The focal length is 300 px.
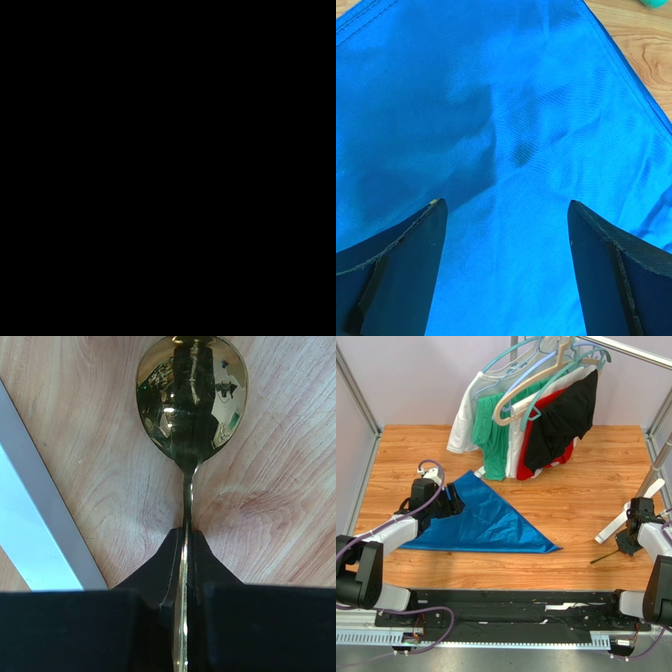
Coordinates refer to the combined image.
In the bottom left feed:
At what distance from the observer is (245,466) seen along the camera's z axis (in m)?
0.130

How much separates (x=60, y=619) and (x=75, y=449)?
11.5cm

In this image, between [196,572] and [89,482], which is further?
[89,482]

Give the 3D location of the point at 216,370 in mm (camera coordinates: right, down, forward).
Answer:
(17, -47, 104)

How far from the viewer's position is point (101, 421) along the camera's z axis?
0.425 feet

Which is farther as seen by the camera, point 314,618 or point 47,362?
point 47,362

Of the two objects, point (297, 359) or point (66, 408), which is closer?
point (297, 359)

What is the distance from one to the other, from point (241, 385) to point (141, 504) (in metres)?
0.070

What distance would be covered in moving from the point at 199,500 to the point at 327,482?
0.189ft

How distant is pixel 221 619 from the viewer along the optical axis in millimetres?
32

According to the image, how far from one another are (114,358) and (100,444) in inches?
1.42

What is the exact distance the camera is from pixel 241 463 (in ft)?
0.425

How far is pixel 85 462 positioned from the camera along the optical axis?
140 millimetres

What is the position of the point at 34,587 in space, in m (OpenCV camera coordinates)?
(-0.068, 0.042, 0.157)

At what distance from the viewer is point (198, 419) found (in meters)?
0.110

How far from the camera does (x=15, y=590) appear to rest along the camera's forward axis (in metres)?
0.190

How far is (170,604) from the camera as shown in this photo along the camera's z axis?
68 millimetres
